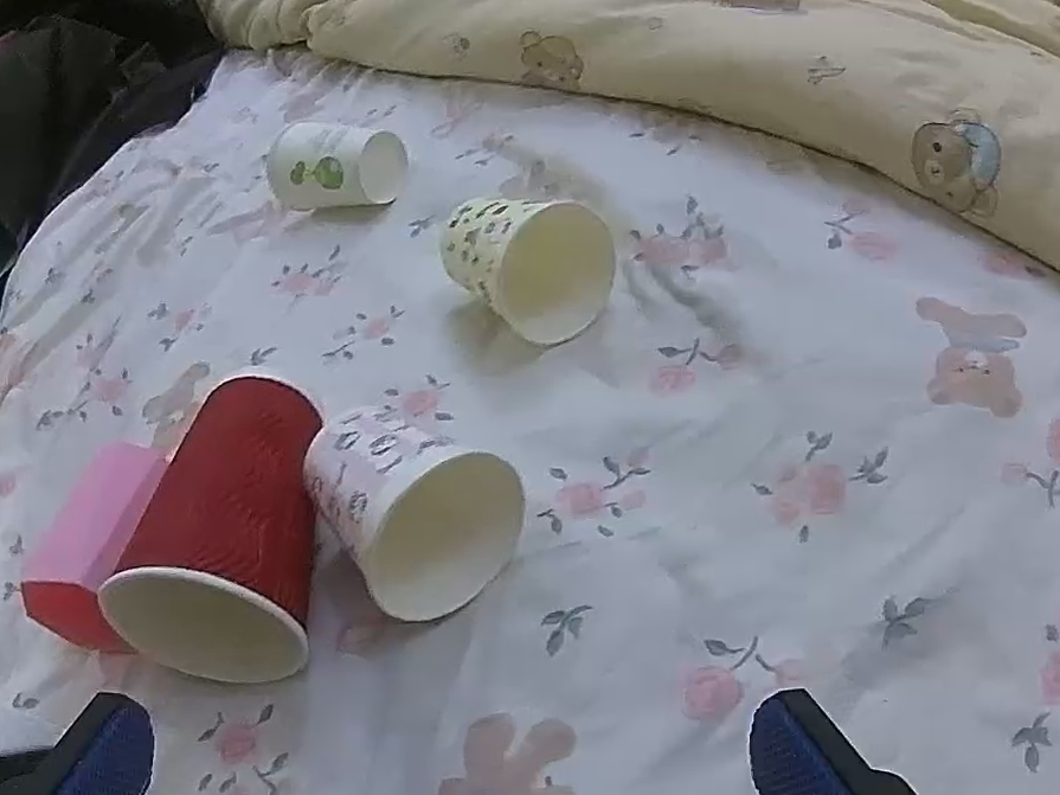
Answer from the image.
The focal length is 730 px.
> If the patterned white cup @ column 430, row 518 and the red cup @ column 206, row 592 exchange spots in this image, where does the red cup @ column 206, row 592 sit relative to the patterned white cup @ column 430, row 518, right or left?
right
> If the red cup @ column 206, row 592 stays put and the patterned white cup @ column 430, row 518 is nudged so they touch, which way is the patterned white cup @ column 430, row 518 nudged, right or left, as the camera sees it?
left
